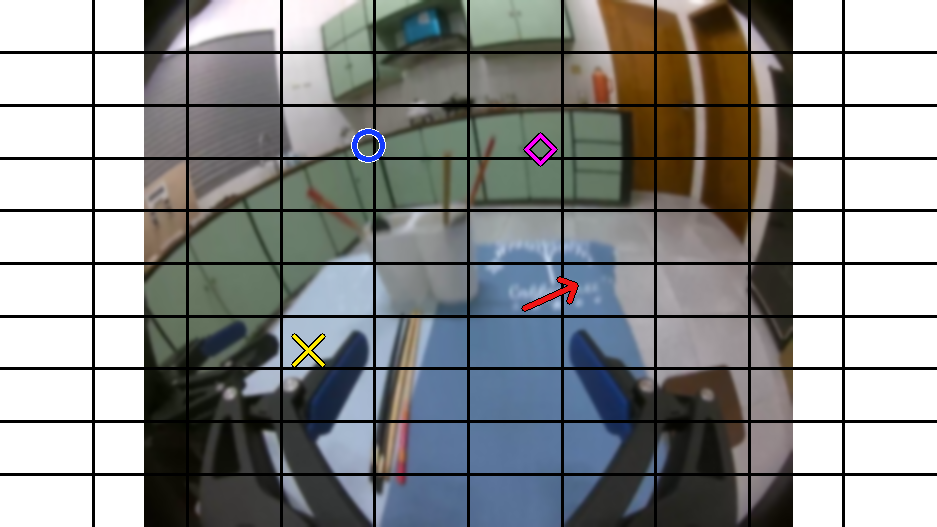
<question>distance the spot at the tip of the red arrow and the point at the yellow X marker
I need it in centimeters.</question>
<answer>41.3</answer>
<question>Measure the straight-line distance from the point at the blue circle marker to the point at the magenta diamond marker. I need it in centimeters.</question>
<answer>145.2</answer>
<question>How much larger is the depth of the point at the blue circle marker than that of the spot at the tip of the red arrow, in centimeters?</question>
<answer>156.1</answer>
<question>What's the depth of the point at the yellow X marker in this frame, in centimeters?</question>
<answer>30.5</answer>
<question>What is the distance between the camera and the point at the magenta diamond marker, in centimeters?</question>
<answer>164.4</answer>
